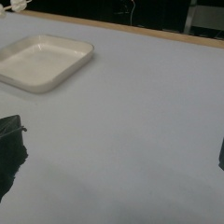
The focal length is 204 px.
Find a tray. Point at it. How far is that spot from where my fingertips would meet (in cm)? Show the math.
Where the fingertips would meet: pixel (116, 123), depth ≈ 11.2 cm
Tray: pixel (57, 78), depth ≈ 27.8 cm
Ahead = object depth − fingertip depth = 27.8 − 11.2 = 16.6 cm
Right of the fingertips ≈ -6.8 cm
Down from the fingertips ≈ -5.2 cm
Total distance = √(ahead² + right² + down²) = √(16.6² + (-6.8)² + (-5.2)²) = 18.7 cm
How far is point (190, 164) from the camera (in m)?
0.185
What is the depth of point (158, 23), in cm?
169.3
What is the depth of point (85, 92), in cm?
27.7
